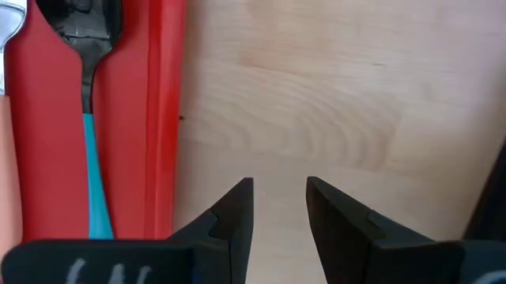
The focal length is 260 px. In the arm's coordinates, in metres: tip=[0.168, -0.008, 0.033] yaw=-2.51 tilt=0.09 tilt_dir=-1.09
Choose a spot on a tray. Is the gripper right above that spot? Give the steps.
Tray: pixel (137, 79)
Going straight down, the gripper lands at: (270, 155)
Gap right in the image: about -0.071 m
Gap up in the image: about 0.043 m
Image right, in the arm's axes = (cos(yaw), sin(yaw)) = (cos(-2.51), sin(-2.51)) = (-0.807, -0.590)
Image up, in the arm's axes = (-sin(yaw), cos(yaw)) = (0.590, -0.807)
Move = gap right * image right + gap up * image up = -0.071 * (-0.807, -0.590) + 0.043 * (0.590, -0.807) = (0.083, 0.007) m
Target = tip + move = (0.168, -0.008) + (0.083, 0.007) = (0.251, -0.001) m
Length of the move = sqrt(0.083^2 + 0.007^2) = 0.083 m
Lined up (within 0.02 m)? 0.083 >= 0.02, so no
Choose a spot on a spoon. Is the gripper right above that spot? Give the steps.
Spoon: pixel (84, 20)
Going straight down, the gripper lands at: (270, 155)
Gap right in the image: about -0.093 m
Gap up in the image: about 0.072 m
Image right, in the arm's axes = (cos(yaw), sin(yaw)) = (cos(-2.51), sin(-2.51)) = (-0.807, -0.590)
Image up, in the arm's axes = (-sin(yaw), cos(yaw)) = (0.590, -0.807)
Move = gap right * image right + gap up * image up = -0.093 * (-0.807, -0.590) + 0.072 * (0.590, -0.807) = (0.118, -0.003) m
Target = tip + move = (0.168, -0.008) + (0.118, -0.003) = (0.286, -0.011) m
Length of the move = sqrt(0.118^2 + (-0.003)^2) = 0.118 m
Lined up (within 0.02 m)? 0.118 >= 0.02, so no
